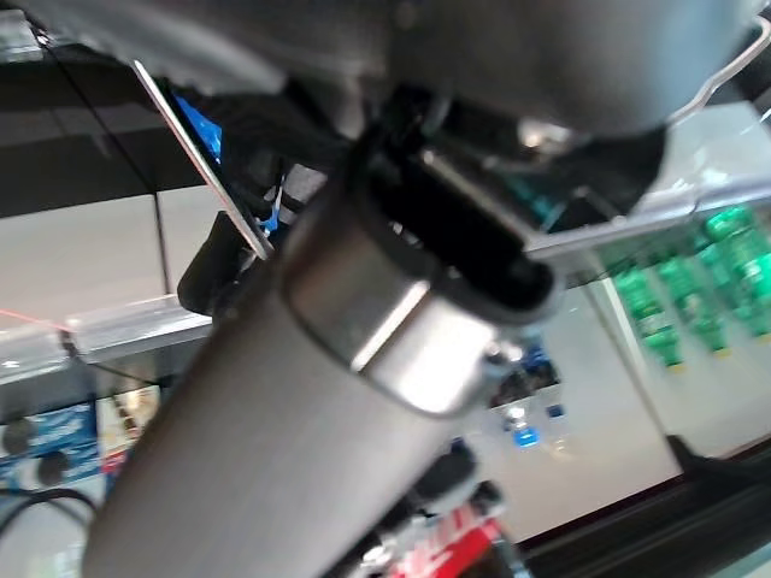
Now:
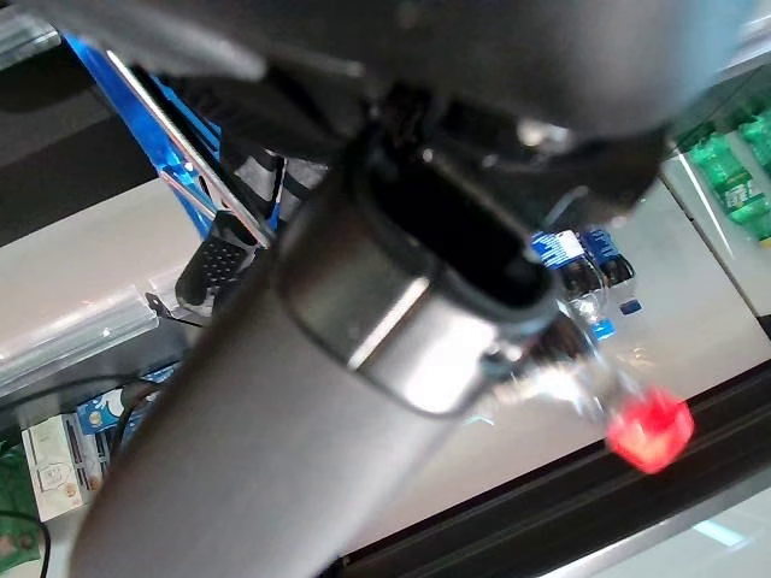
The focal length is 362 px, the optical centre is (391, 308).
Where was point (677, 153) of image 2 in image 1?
[605, 276]
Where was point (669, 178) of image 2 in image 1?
[596, 298]
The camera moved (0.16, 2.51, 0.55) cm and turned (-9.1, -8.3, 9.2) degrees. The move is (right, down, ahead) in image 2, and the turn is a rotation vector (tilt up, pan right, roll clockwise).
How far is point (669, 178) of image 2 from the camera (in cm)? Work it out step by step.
Match in image 1: (596, 298)
Lens distortion: small
Without the rotation = (596, 298) rotated by (9.1, 8.3, -9.2) degrees = (669, 194)
Parallax in y = 194 − 178 = 16 px
Pixels from centre = 194 − 308 = -114 px
Depth = (focal length × move down − pixels from centre × move ahead) / parallax = (362 × 2.51 − (-114) × 0.55) / 16 = (908.62 − (-62.7)) / 16 = 971.32 / 16 = 60.7 cm
